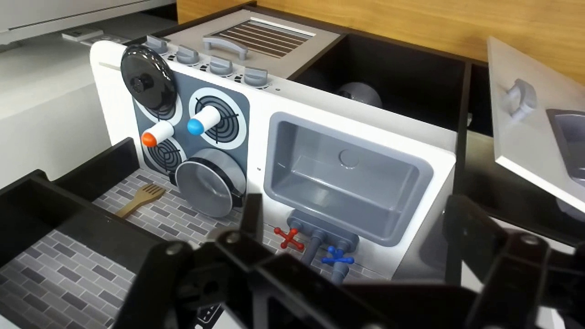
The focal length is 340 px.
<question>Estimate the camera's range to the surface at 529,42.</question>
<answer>75.9cm</answer>
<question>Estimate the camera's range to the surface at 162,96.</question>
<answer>60.2cm</answer>
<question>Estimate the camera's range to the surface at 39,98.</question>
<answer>85.1cm</answer>
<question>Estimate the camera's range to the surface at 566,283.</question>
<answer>11.2cm</answer>
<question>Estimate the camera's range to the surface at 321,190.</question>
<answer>63.6cm</answer>
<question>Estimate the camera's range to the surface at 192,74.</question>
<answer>56.3cm</answer>
